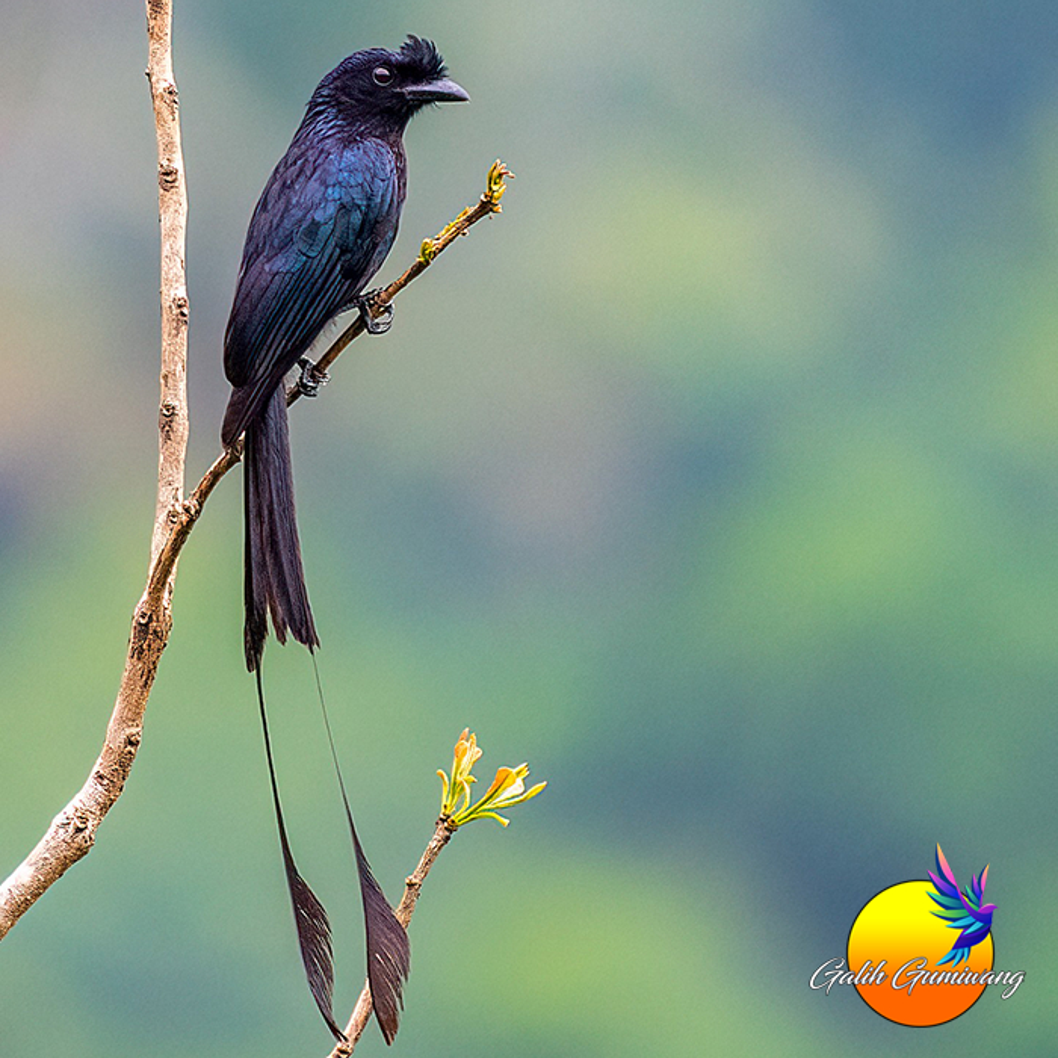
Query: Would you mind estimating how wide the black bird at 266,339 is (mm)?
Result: It's about 79 millimeters across.
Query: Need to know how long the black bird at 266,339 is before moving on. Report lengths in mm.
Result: I'd guess 445 millimeters.
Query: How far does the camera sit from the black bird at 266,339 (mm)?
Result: 882 millimeters from the camera.
